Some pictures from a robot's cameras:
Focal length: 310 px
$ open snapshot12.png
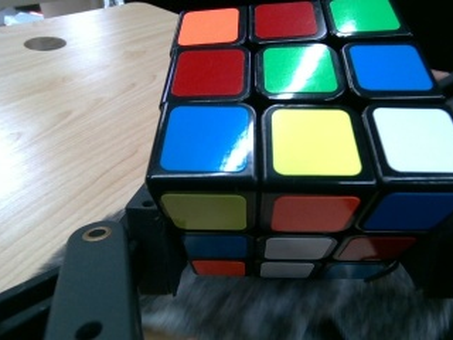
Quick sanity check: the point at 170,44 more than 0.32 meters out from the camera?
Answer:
yes
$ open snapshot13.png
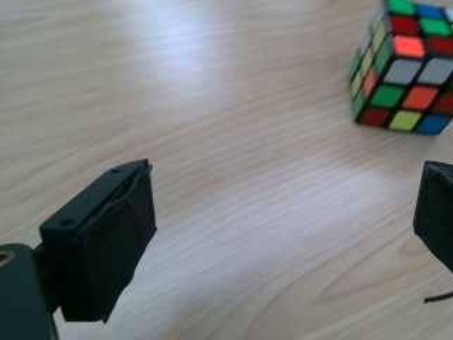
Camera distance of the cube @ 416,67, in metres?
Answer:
approximately 0.15 meters
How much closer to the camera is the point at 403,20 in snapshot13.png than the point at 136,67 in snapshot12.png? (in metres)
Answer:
0.24 meters
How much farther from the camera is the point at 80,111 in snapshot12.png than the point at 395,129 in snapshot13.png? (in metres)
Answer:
0.13 meters
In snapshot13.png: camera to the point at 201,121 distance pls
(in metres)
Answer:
approximately 0.20 meters
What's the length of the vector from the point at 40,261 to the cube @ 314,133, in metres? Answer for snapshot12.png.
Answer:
approximately 0.20 meters
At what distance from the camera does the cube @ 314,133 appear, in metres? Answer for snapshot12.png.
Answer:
approximately 0.05 meters
